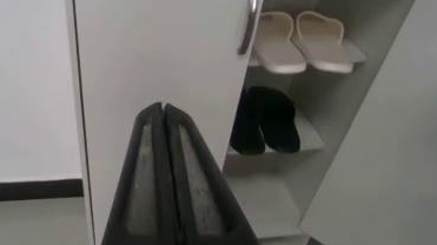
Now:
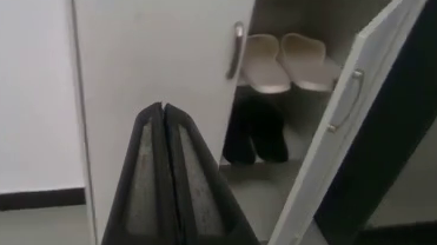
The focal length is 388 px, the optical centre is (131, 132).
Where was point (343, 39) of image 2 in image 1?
[363, 18]
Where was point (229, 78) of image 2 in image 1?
[240, 54]
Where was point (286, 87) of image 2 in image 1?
[302, 68]
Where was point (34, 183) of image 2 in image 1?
[30, 172]
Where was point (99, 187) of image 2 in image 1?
[97, 179]
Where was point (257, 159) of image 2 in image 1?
[267, 149]
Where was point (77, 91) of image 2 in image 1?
[73, 64]
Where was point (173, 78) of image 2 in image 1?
[180, 53]
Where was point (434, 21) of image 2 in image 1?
out of view
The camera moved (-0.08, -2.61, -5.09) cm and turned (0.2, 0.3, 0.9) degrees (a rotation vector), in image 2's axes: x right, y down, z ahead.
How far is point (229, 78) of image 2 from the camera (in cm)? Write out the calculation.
Match in image 1: (240, 54)
Lens distortion: small
With the camera's turn undone = (240, 54) rotated by (-0.2, -0.3, -0.9) degrees = (237, 54)
Parallax in y = 54 - 78 = -24 px
Pixels from centre = 54 - 132 = -78 px
Depth = (focal length * move down - pixels from centre * move ahead) / parallax = (388 * (-2.61) - (-78) * (-5.09)) / (-24) = (-1012.68 - 397.02) / (-24) = -1409.7 / (-24) = 58.7 cm
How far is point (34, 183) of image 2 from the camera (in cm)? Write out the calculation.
Match in image 1: (30, 172)
Lens distortion: small
With the camera's turn undone = (30, 172) rotated by (-0.2, -0.3, -0.9) degrees = (28, 175)
Parallax in y = 175 - 183 = -8 px, too small to triangulate
Estimated depth: about 108.6 cm
